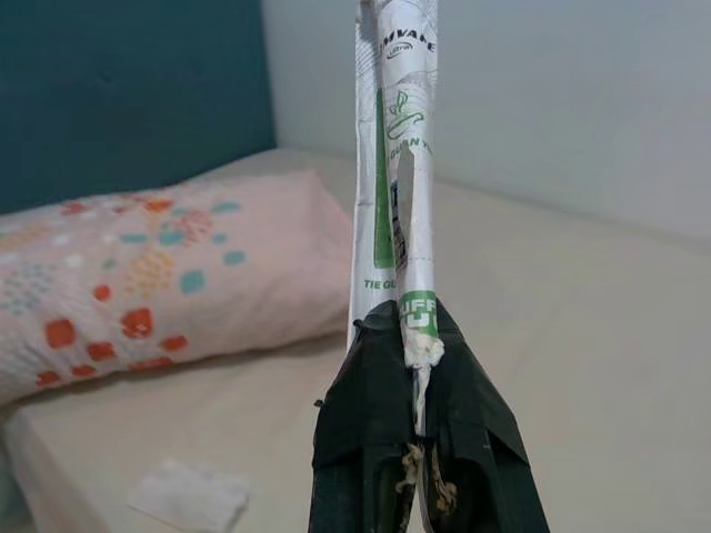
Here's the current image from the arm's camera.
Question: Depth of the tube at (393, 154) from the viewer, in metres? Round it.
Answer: Approximately 0.12 m

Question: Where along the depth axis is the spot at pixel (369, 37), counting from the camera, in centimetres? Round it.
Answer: Approximately 15 cm

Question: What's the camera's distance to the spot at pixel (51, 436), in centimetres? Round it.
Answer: Approximately 46 cm

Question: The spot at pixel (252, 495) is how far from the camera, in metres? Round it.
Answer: Approximately 0.39 m

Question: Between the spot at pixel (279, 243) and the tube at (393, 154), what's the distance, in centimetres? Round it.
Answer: Approximately 40 cm

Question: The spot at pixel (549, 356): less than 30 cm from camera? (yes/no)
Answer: No

